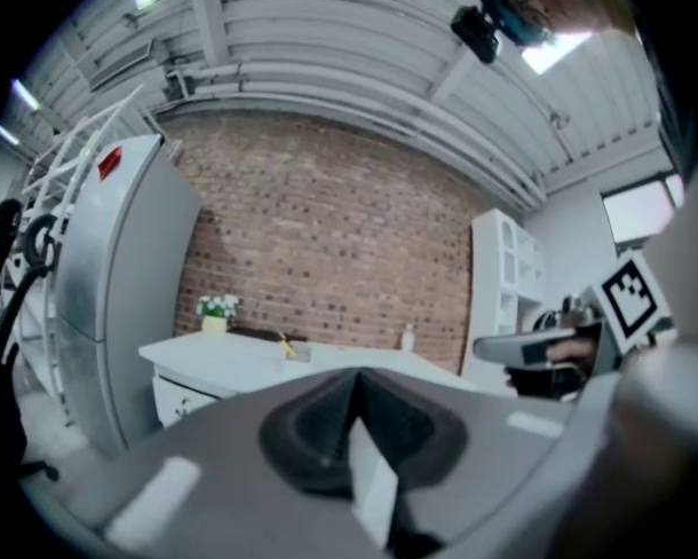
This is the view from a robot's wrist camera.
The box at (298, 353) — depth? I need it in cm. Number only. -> 57.7
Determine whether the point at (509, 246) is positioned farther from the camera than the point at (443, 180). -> No.
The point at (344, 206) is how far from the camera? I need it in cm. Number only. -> 111.1
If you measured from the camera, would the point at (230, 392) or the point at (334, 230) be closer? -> point at (230, 392)
